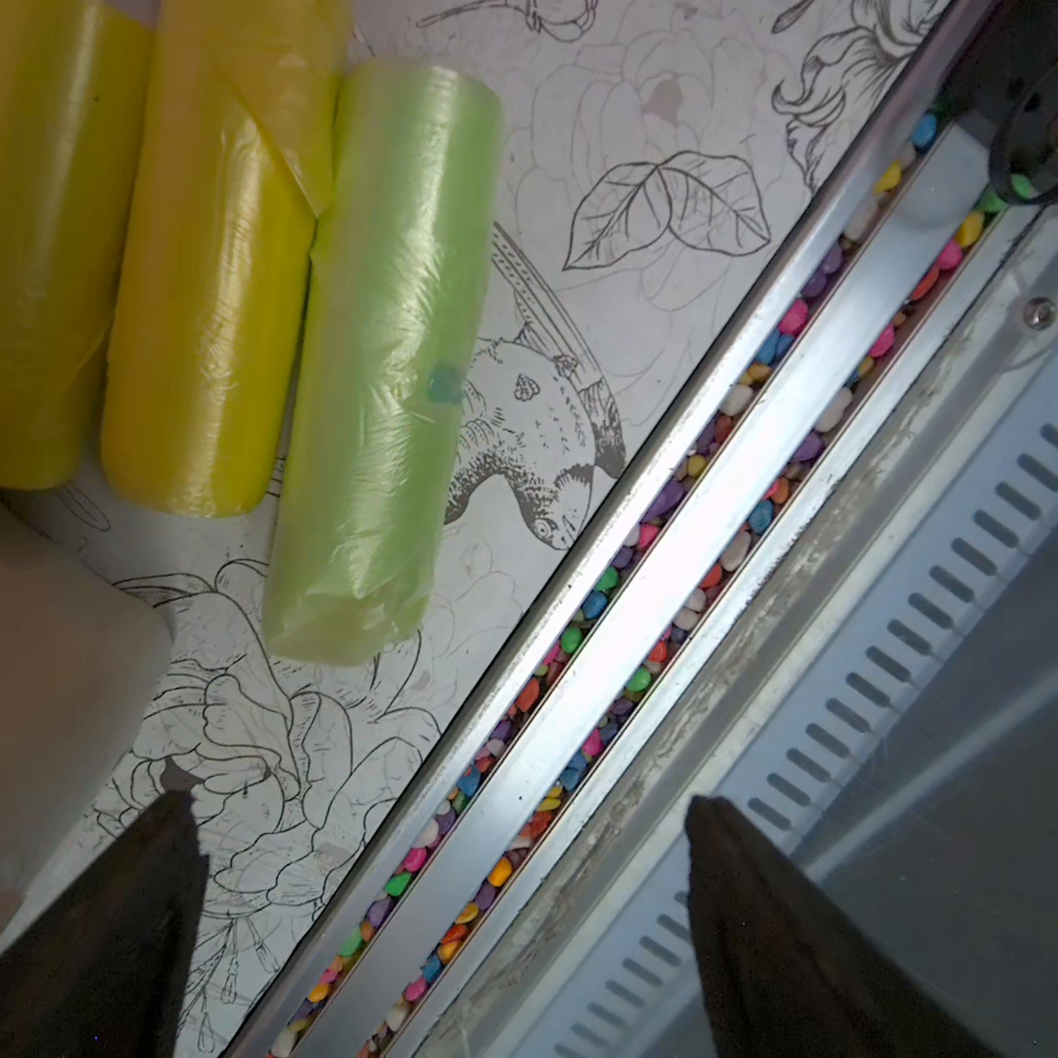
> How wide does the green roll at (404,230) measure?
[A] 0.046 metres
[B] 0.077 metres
A
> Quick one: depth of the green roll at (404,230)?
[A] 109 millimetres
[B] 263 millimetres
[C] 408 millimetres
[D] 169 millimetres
D
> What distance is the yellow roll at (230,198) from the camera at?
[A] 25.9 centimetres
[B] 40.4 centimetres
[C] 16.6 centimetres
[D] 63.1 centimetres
C
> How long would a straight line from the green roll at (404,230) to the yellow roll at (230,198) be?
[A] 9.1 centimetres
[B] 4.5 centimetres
B
